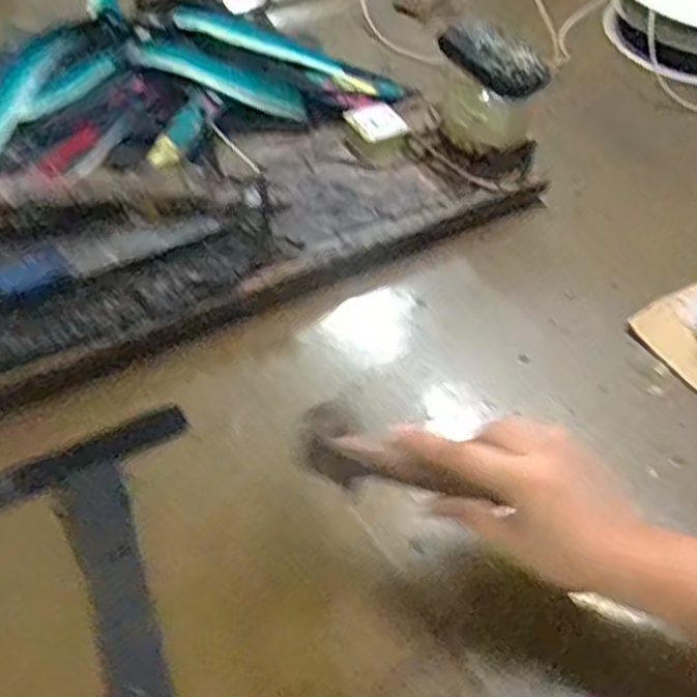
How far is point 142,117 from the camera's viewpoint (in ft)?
2.50

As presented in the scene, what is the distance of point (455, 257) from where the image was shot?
0.63m

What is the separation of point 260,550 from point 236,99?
1.612 feet

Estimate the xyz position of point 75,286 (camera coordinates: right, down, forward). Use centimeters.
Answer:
(-19.4, -4.1, 53.8)

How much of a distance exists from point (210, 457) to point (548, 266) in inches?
13.42

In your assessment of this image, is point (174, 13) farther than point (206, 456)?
Yes

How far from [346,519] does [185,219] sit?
26.3cm

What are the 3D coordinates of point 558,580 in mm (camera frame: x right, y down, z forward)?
(115, 126, 366)

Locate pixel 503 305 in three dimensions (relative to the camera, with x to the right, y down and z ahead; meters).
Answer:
(0.133, -0.035, 0.606)

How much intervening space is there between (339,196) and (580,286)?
0.23 metres

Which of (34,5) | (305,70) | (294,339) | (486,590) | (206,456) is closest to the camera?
(486,590)

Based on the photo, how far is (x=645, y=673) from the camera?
0.38 m

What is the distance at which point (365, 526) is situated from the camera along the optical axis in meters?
0.45

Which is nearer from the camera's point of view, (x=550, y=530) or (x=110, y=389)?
(x=550, y=530)

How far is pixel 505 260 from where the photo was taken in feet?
2.11

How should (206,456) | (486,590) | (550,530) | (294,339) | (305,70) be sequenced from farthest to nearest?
1. (305,70)
2. (294,339)
3. (206,456)
4. (486,590)
5. (550,530)

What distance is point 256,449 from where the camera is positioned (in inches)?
19.91

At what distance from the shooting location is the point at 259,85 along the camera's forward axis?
782 millimetres

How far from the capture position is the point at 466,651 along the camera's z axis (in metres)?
0.40

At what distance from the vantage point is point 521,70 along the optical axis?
61.0 cm

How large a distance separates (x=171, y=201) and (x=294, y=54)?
0.33 meters

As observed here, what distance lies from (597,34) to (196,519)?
2.584 ft

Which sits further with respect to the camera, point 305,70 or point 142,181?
point 305,70
